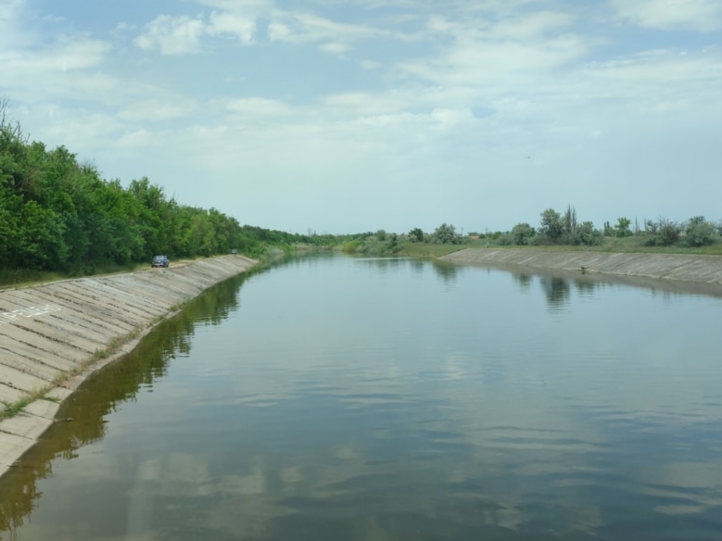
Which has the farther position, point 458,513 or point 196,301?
point 196,301

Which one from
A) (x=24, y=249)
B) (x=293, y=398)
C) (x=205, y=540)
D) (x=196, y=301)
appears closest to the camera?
(x=205, y=540)

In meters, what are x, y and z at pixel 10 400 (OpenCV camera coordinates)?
(-6.98, 2.60, 14.83)

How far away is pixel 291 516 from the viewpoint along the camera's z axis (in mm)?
9648

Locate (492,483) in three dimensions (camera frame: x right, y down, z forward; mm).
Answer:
(1825, 2978, 11030)

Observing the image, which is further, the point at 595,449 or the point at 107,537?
the point at 595,449

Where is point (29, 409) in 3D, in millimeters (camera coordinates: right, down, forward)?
(-6566, 2767, 14762)

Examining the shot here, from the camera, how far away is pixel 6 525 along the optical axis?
30.4 feet

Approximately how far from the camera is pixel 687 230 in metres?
79.4

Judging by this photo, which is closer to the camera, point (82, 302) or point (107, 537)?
point (107, 537)

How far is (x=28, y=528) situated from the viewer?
9201 millimetres

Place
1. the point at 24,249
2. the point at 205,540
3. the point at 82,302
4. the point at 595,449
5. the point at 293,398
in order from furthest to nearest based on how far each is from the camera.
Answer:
1. the point at 24,249
2. the point at 82,302
3. the point at 293,398
4. the point at 595,449
5. the point at 205,540

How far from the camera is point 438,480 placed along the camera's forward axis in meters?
11.1

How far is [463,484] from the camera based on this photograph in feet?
36.0

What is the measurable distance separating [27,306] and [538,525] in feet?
68.4

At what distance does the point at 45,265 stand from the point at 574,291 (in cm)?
3114

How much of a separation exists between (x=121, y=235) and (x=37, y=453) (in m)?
45.3

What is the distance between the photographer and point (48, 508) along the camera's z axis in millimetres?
9888

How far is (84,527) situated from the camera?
923 centimetres

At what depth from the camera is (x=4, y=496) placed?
10.3 meters

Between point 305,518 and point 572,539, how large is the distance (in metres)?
3.13

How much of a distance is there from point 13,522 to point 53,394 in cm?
767

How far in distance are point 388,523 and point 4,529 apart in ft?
15.5
